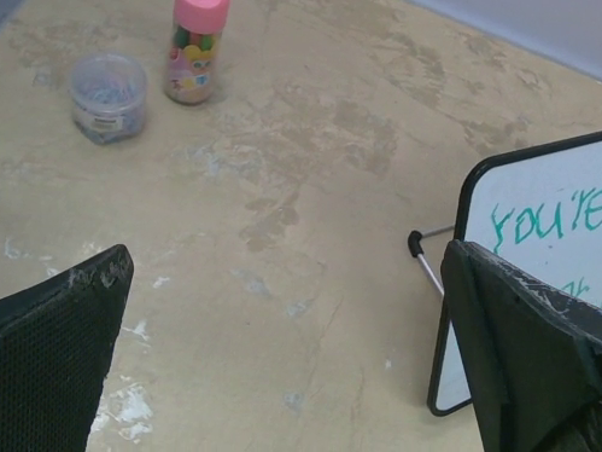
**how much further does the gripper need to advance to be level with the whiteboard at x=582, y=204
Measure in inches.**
5.7 in

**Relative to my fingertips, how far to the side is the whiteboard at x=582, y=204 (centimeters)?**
18.9 cm right

